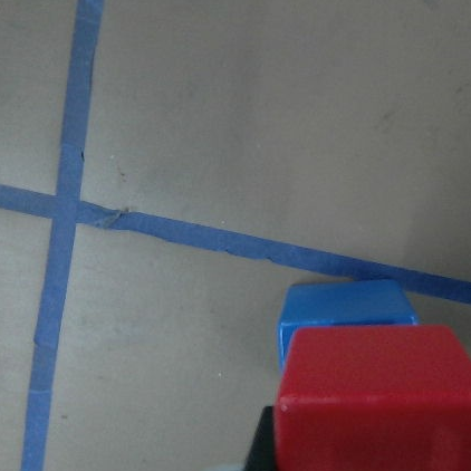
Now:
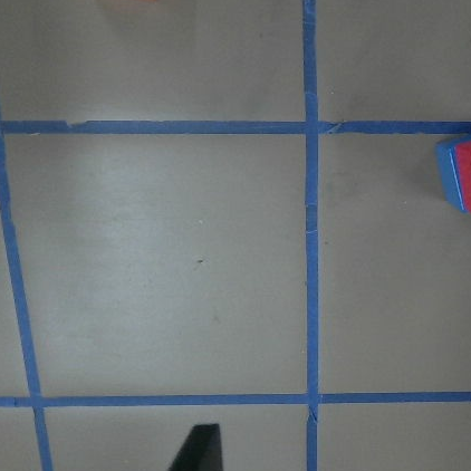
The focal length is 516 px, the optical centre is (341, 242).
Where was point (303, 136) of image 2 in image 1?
[46, 222]
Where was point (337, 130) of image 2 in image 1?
[113, 223]
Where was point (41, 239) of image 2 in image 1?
out of view
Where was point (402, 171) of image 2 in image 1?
[222, 320]
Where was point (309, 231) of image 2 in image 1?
[36, 390]
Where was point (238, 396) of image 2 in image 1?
out of view
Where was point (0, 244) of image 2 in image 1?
out of view
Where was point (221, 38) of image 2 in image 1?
out of view
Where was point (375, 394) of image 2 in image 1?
out of view
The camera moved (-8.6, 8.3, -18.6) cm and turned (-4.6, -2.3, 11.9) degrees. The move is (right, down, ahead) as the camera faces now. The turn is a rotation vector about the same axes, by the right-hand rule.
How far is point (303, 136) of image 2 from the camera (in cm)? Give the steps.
Match in image 1: (46, 222)
Lens distortion: small
Corrected for the turn = (46, 222) rotated by (4.6, 2.3, -11.9) degrees = (70, 240)
Shift in x = 70 - 303 = -233 px
Pixels from centre = 70 - 341 = -271 px
Depth = (focal length * move right - pixels from centre * move ahead) / shift = (516 * (-8.6) - (-271) * (-18.6)) / (-233) = (-4437.6 - 5040.6) / (-233) = -9478.2 / (-233) = 40.7 cm
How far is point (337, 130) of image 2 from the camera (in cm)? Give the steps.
Match in image 1: (113, 223)
Lens distortion: small
Corrected for the turn = (113, 223) rotated by (4.6, 2.3, -11.9) degrees = (133, 227)
Shift in x = 133 - 337 = -204 px
Pixels from centre = 133 - 341 = -208 px
Depth = (focal length * move right - pixels from centre * move ahead) / shift = (516 * (-8.6) - (-208) * (-18.6)) / (-204) = (-4437.6 - 3868.8) / (-204) = -8306.4 / (-204) = 40.7 cm
